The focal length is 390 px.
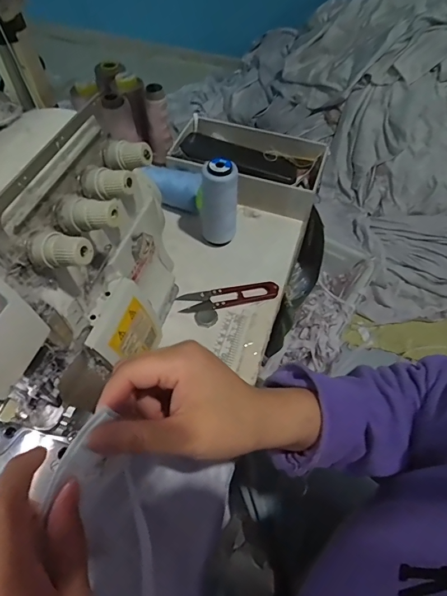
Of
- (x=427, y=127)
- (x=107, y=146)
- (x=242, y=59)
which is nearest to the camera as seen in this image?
(x=107, y=146)

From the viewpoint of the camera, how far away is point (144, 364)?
246 mm

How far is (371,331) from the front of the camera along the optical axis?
1352 mm

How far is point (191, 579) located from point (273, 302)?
277 millimetres

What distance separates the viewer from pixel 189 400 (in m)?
0.244

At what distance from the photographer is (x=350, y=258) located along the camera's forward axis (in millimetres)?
1071

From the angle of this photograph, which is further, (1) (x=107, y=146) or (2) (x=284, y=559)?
(2) (x=284, y=559)

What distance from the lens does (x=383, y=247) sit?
139.1cm

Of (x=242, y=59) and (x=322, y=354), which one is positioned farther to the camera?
(x=242, y=59)

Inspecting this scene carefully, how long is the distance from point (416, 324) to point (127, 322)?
4.235 ft

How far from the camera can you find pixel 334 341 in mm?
895

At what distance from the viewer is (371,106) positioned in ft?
4.529

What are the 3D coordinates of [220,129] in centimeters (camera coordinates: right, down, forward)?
(-0.4, -25.4, 58.1)

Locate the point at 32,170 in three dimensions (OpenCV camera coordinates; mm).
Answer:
(-114, -76, 231)

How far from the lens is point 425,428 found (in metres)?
0.329

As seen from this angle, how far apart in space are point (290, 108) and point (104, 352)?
1.605 meters

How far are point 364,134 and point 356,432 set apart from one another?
1367 millimetres

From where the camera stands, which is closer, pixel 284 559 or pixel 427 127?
pixel 284 559

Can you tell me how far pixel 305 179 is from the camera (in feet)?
1.836

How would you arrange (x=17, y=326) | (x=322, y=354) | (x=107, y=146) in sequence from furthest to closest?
(x=322, y=354) > (x=107, y=146) > (x=17, y=326)

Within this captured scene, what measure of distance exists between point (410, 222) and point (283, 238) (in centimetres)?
109.5

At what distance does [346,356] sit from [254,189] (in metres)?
0.957

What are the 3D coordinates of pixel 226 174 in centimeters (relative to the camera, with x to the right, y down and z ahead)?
(0.3, -13.4, 42.0)
